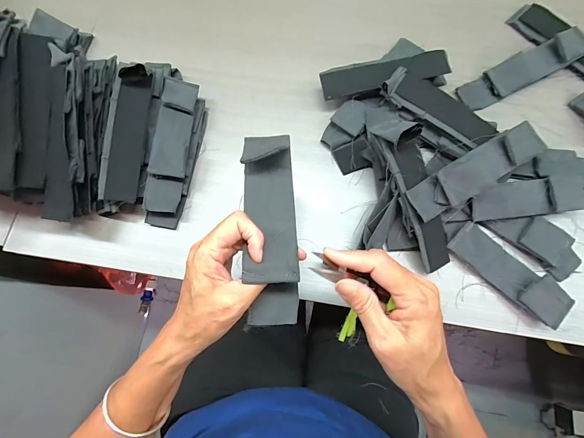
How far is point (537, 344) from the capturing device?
100.3 centimetres

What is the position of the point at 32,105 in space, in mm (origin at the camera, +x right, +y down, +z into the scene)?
(-320, -140, 371)

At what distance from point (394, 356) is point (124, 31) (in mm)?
631

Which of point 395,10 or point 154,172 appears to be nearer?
point 154,172

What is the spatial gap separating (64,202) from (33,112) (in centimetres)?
11.6

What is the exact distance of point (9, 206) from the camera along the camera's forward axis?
43.8cm

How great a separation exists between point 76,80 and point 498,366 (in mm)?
1360

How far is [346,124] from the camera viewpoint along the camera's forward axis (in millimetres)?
430

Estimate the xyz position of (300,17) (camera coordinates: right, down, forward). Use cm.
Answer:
(1.6, -40.1, 60.0)

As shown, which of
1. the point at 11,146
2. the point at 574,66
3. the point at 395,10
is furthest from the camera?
the point at 395,10

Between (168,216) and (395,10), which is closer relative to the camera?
(168,216)

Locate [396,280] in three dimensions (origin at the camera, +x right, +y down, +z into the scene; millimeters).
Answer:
(75, 44, 216)

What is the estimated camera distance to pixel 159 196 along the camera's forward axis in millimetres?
411

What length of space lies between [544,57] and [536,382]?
1.062 metres

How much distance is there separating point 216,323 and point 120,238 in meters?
0.277

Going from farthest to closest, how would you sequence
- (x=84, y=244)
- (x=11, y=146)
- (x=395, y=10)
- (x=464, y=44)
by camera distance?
1. (x=395, y=10)
2. (x=464, y=44)
3. (x=84, y=244)
4. (x=11, y=146)

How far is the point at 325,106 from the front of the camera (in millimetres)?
463

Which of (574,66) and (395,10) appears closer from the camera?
(574,66)

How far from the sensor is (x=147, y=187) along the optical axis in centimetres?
40.6

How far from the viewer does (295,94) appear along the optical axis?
482mm

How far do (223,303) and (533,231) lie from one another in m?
0.401

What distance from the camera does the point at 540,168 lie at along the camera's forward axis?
40.9 cm

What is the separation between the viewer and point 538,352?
1001mm
